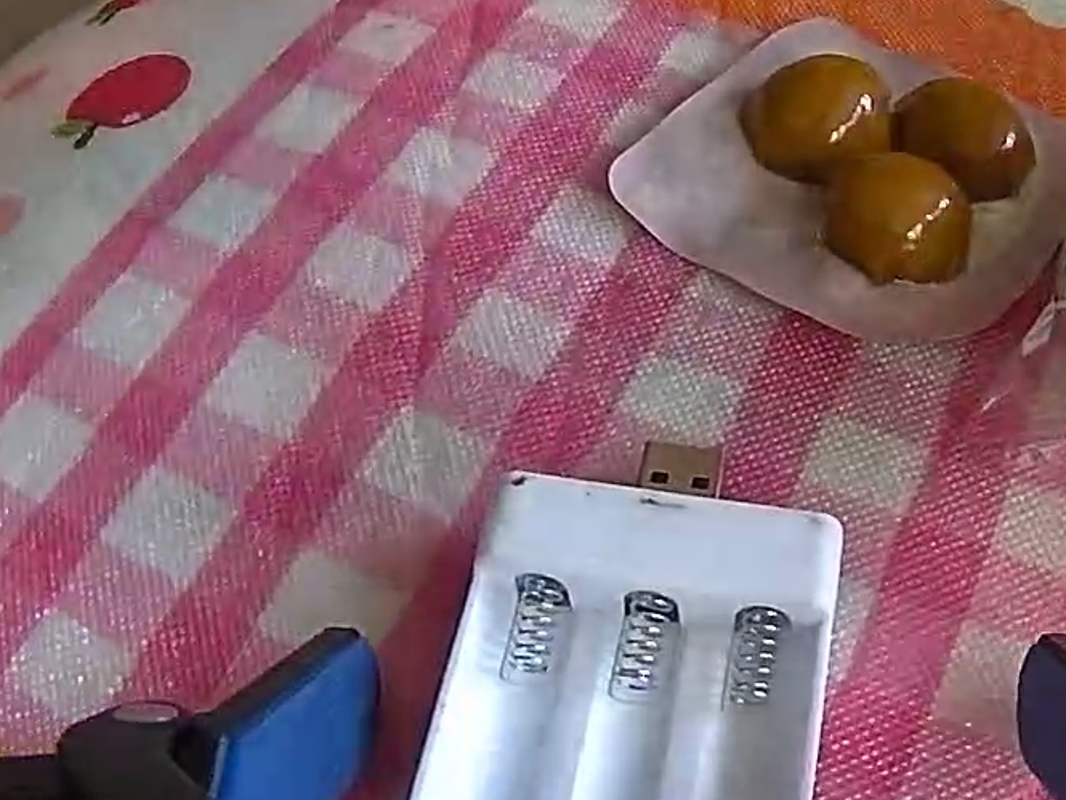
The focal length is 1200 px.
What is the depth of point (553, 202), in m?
0.215
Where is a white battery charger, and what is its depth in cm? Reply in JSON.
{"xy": [619, 728], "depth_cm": 14.7}
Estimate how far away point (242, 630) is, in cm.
16.1
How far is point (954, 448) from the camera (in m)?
0.186
